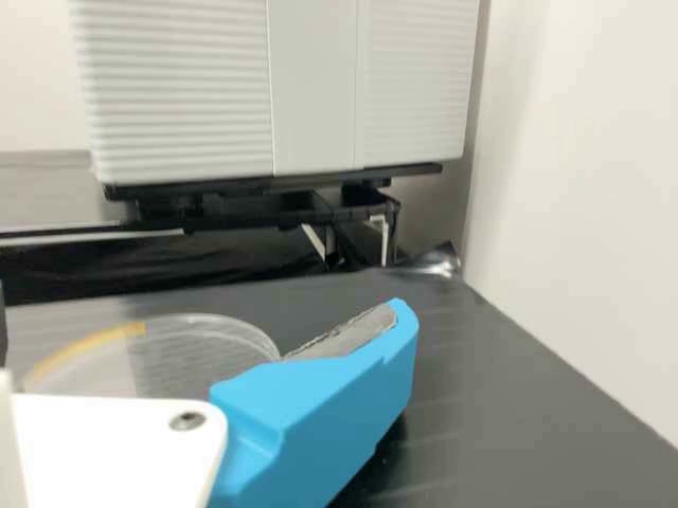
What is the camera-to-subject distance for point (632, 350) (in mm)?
339

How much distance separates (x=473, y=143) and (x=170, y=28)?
0.295m

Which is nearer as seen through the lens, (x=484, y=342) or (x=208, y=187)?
(x=484, y=342)

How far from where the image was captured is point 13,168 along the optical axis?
74.3cm

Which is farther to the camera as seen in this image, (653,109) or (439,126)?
(439,126)

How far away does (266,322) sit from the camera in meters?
0.229

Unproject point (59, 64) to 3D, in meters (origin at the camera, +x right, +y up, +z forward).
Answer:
(-0.573, 0.389, 0.983)

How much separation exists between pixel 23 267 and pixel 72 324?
0.704m

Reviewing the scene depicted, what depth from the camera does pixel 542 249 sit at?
0.409 m

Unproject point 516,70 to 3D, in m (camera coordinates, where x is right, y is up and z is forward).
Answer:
(0.151, 0.155, 0.407)

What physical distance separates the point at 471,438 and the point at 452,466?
0.55 inches

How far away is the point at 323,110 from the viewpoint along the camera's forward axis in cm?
38.6

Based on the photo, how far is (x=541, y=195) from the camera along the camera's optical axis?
1.315 ft

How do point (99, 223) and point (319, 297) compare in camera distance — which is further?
point (99, 223)

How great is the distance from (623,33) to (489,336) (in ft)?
0.779

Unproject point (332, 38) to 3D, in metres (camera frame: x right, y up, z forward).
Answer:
(-0.005, 0.164, 0.366)

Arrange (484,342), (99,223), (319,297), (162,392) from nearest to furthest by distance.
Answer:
1. (162,392)
2. (484,342)
3. (319,297)
4. (99,223)

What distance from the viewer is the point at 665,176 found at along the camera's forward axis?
0.296 m

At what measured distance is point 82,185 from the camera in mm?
595

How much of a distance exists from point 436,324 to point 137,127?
0.824 ft

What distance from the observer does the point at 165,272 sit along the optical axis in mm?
812

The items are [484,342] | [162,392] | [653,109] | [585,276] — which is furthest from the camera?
[585,276]

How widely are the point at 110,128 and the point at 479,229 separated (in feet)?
1.142
